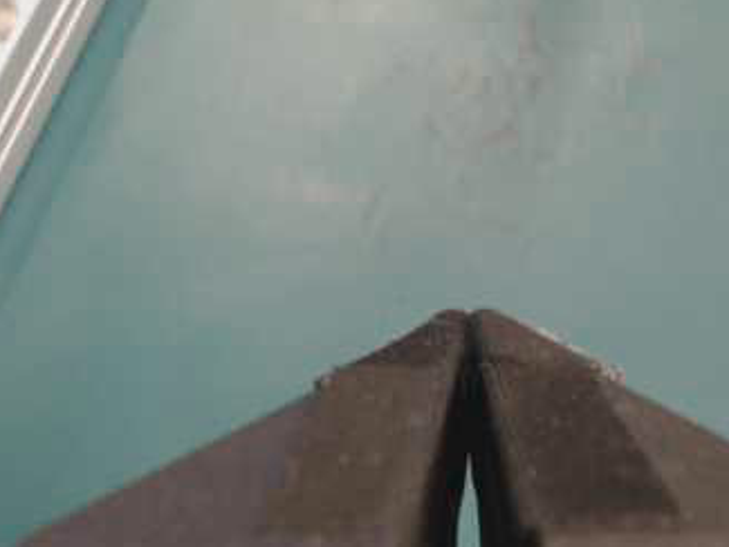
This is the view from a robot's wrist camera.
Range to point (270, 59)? 316 millimeters
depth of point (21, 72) 284 millimeters
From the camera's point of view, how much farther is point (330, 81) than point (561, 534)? 231 millimeters
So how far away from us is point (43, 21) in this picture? 290 millimeters
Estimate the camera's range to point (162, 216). 293 millimeters
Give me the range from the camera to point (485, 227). 294 millimeters
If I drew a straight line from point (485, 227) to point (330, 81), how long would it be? 49 millimeters
